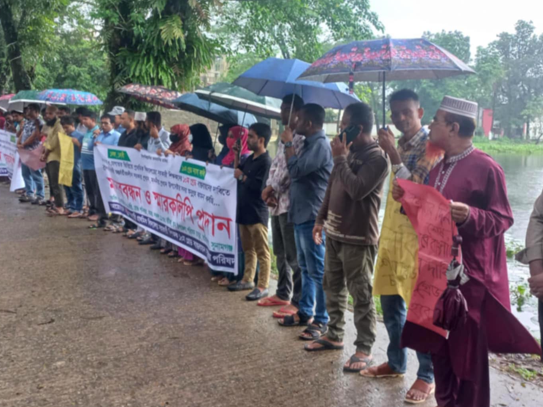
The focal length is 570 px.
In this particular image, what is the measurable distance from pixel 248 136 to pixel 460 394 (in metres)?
3.08

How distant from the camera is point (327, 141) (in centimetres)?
440

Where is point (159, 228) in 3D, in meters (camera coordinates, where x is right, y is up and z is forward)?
(-1.39, -0.31, 7.07)

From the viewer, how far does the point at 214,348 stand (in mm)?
4212

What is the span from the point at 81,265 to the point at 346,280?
3.66 metres

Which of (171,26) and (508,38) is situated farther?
(508,38)

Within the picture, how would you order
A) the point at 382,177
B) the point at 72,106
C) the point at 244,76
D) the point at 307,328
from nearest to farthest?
the point at 382,177
the point at 307,328
the point at 244,76
the point at 72,106

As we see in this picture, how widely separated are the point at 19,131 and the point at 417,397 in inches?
435

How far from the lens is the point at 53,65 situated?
80.0ft

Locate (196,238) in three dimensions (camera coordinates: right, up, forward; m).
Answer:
(-0.82, -0.39, 6.24)

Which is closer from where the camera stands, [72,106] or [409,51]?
[409,51]

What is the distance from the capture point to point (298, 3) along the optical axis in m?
15.1

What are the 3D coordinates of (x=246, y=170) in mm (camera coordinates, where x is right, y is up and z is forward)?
(-239, 317, 5352)

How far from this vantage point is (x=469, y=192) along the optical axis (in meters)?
2.91

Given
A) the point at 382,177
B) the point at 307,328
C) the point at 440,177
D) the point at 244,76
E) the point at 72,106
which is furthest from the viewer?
the point at 72,106

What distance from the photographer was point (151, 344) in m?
4.26

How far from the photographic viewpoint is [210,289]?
569 centimetres

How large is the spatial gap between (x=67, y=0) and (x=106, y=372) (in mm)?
15155

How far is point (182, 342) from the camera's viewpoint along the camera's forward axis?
4.32 meters

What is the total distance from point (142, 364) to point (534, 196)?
15483 millimetres

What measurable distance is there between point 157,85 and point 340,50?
244 inches

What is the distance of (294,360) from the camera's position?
404 cm

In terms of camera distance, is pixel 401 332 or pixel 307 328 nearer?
pixel 401 332
